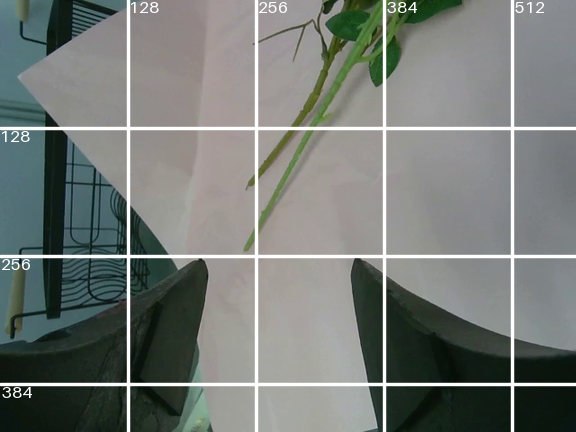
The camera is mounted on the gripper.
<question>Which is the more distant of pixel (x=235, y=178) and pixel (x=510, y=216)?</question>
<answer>Pixel (x=235, y=178)</answer>
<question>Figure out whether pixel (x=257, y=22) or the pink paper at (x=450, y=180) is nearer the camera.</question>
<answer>The pink paper at (x=450, y=180)</answer>
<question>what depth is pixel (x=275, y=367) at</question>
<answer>~13.6 inches</answer>
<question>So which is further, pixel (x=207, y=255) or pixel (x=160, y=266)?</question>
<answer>Pixel (x=160, y=266)</answer>
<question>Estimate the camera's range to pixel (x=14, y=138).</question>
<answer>~31.5 inches</answer>
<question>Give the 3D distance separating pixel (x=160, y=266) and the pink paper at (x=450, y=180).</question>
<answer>~19.5 inches</answer>
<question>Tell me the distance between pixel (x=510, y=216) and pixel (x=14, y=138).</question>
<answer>~38.8 inches</answer>
